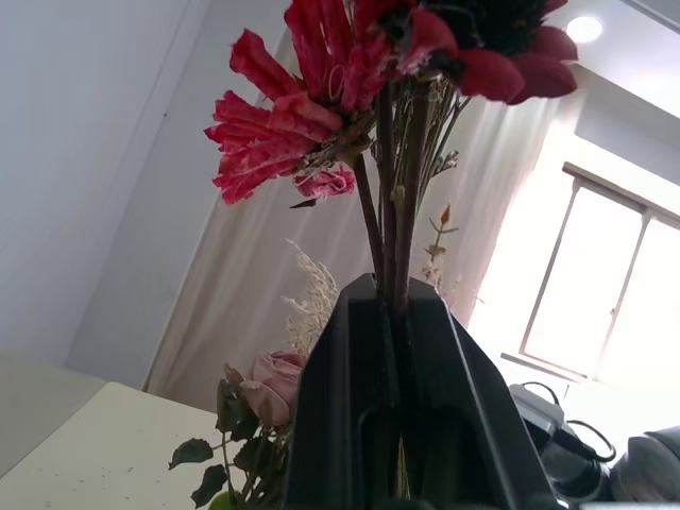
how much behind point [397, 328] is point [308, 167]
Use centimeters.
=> Approx. 2.6 centimeters.
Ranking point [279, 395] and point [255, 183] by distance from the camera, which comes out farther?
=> Point [279, 395].
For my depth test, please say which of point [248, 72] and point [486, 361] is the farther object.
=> Point [248, 72].
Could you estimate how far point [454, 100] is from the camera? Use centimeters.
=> Approx. 9.3 centimeters.
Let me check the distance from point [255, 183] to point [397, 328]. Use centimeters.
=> Approx. 5.4 centimeters.
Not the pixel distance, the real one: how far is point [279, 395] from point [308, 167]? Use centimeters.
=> Approx. 16.5 centimeters.
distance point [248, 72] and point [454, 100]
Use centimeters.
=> Approx. 4.7 centimeters.
